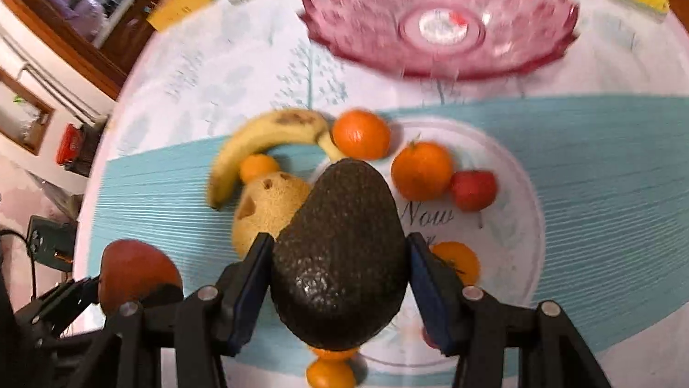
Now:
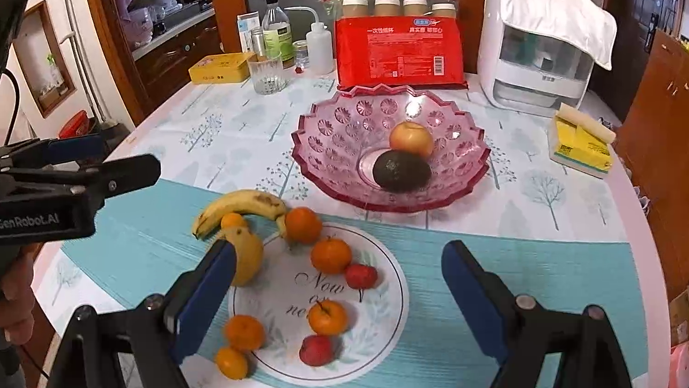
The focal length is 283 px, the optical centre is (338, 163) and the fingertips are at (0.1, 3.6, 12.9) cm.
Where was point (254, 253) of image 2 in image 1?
[301, 204]
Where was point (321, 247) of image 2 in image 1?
[403, 159]
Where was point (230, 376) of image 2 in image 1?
out of view
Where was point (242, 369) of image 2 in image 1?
[347, 381]
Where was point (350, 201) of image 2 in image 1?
[417, 77]
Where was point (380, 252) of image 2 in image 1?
[480, 145]
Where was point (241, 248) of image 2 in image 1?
[279, 207]
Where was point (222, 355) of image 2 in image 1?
[314, 372]
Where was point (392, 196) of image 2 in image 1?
[465, 61]
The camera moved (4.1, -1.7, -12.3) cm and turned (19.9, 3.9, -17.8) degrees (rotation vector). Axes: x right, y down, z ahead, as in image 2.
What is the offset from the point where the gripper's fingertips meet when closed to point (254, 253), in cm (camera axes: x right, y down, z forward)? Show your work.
Same point in image 1: (301, 204)
Lens distortion: too large to triangulate
Depth by eye: about 28.6 cm
Right of the camera: about -9.1 cm
Down from the camera: about 9.7 cm
Offset = (right, down, depth) - fingertips = (-9.1, 9.7, 28.6) - (0.1, 3.6, 12.9) = (-9.2, 6.1, 15.7) cm
Between the fingers? no
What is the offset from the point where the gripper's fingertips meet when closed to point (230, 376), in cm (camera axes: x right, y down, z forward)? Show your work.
Same point in image 1: out of view, so can't triangulate
Depth by eye: about 20.4 cm
Right of the camera: about -10.7 cm
Down from the camera: about 20.9 cm
Offset = (right, down, depth) - fingertips = (-10.7, 20.9, 20.4) - (0.1, 3.6, 12.9) = (-10.8, 17.3, 7.5) cm
Between the fingers? no
